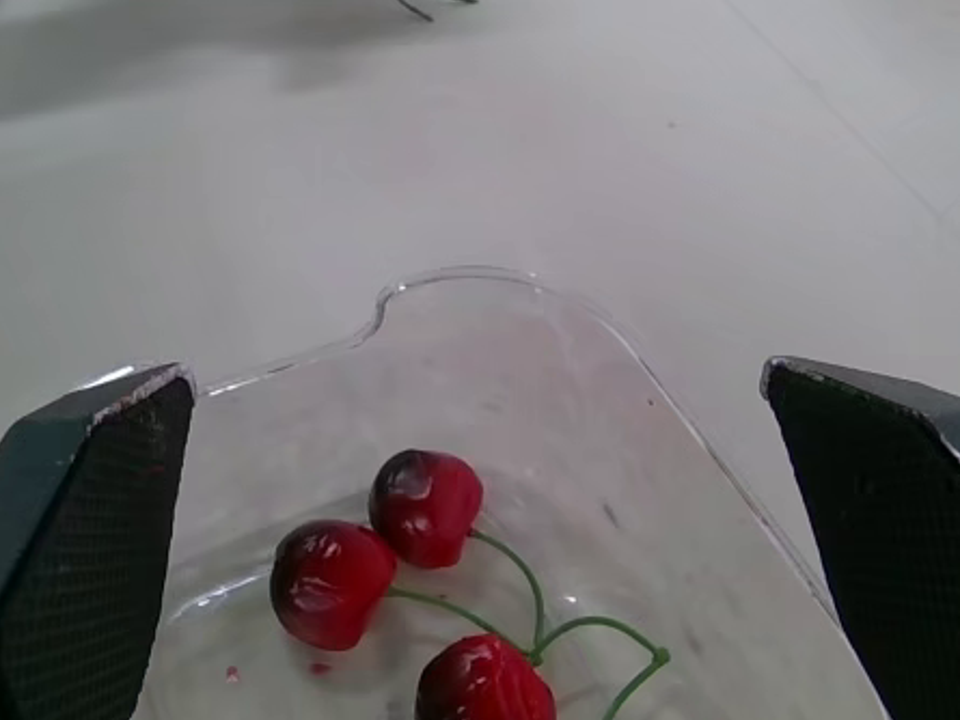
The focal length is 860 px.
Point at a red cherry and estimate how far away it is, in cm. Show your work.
Location: (335, 570)
Edge pixels: (298, 636), (354, 524)
Size in the image = √((354 - 298)² + (636 - 524)²) = 125 px
Real size ≈ 3.0 cm
Depth = focal length × real size / size in the image = 860 × 3.0 / 125 = 20.6 cm
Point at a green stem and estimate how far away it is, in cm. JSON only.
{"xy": [475, 535], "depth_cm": 23.8}
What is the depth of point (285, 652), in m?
0.217
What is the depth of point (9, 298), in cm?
28.4
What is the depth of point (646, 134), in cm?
35.5
